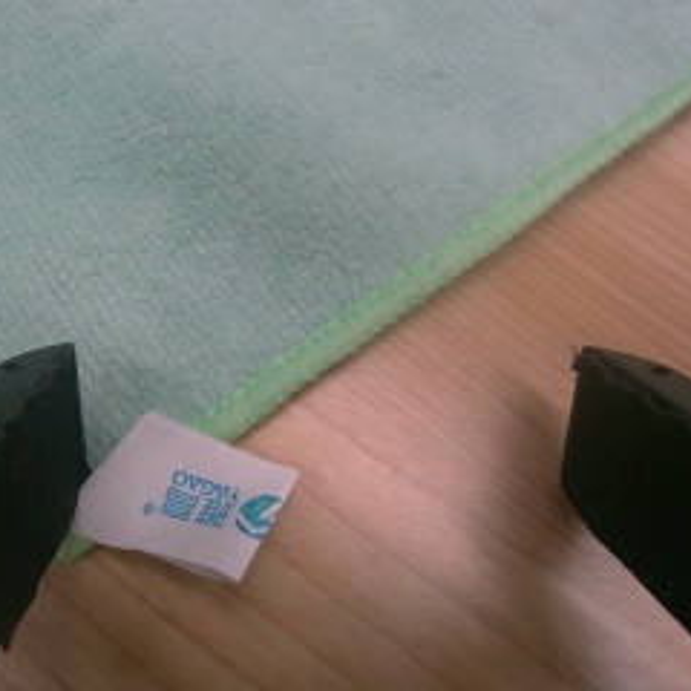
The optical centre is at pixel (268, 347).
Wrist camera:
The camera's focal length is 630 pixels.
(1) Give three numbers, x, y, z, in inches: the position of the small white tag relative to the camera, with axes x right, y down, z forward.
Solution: (-0.5, 0.9, 3.9)
